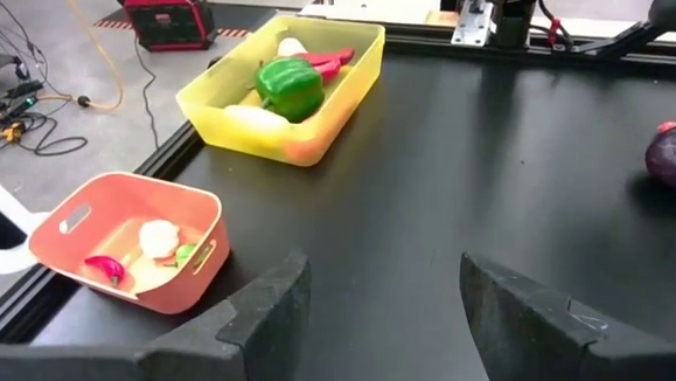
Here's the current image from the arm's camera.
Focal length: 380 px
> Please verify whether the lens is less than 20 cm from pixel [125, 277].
No.
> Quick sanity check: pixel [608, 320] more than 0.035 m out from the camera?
Yes.
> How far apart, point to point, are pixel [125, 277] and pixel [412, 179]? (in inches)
Approx. 11.9 in.
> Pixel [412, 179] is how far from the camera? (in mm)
Approx. 413 mm.
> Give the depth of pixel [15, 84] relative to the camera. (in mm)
Approx. 2552 mm.
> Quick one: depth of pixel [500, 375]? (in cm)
Approx. 8.0 cm.
